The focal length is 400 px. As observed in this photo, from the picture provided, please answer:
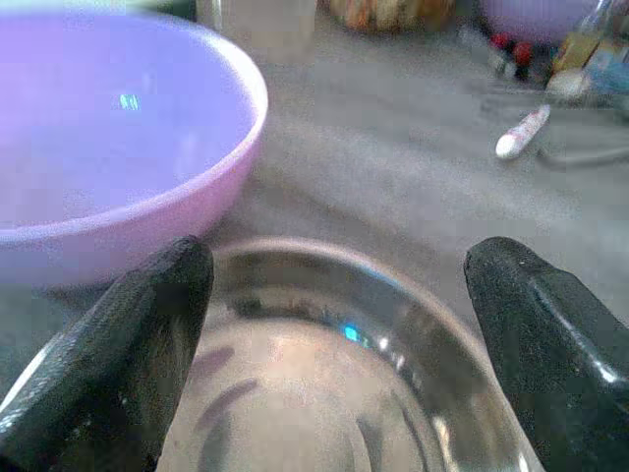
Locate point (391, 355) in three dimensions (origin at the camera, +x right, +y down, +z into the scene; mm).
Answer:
(29, 44, 140)

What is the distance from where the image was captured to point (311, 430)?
0.124 meters

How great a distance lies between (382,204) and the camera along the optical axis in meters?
0.208

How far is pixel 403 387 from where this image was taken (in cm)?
13.5

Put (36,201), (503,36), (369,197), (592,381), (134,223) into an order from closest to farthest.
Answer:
1. (592,381)
2. (134,223)
3. (36,201)
4. (369,197)
5. (503,36)

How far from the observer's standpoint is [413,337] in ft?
0.456

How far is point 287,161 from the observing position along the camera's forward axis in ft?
0.726

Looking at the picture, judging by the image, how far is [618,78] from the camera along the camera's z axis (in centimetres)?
33.5

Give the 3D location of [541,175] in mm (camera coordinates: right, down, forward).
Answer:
(145, -36, 246)

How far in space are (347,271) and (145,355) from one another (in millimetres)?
97

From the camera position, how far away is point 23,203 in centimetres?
17.1

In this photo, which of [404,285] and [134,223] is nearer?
[134,223]

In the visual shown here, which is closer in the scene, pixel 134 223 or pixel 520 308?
pixel 520 308

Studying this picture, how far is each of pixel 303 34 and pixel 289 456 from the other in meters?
0.281

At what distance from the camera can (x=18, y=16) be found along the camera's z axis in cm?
16.6

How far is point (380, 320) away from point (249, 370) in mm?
50

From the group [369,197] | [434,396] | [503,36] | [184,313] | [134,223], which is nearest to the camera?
[184,313]

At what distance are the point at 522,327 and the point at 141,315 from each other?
68mm

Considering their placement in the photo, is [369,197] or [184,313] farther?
[369,197]

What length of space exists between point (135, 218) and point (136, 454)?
5.4 cm

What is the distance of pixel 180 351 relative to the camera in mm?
77

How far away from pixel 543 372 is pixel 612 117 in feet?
1.096

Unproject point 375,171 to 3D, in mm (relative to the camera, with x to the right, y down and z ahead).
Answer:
(37, -35, 227)
